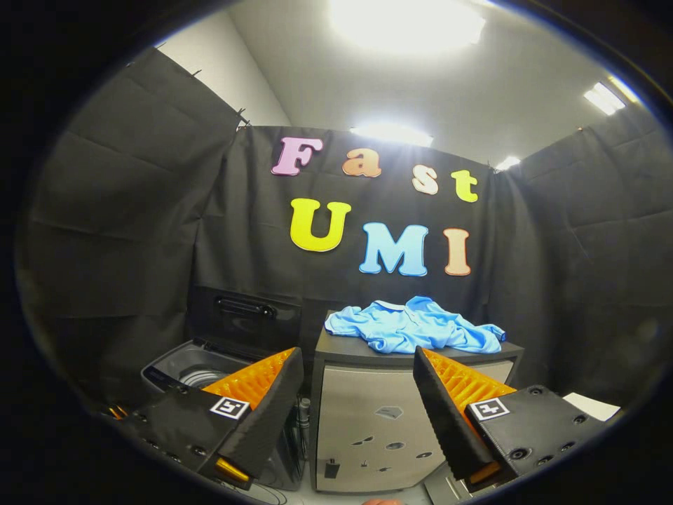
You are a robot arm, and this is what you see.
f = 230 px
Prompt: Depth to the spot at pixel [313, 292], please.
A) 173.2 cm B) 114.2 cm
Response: B

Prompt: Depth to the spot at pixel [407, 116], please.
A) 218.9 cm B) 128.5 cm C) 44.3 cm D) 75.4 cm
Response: A

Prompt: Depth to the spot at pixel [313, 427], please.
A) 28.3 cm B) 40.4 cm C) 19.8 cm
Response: A

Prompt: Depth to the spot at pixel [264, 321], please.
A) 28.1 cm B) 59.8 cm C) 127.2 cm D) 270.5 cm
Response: B

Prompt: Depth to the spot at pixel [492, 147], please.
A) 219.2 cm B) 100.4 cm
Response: A

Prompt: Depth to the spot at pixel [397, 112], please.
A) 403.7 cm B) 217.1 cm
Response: B

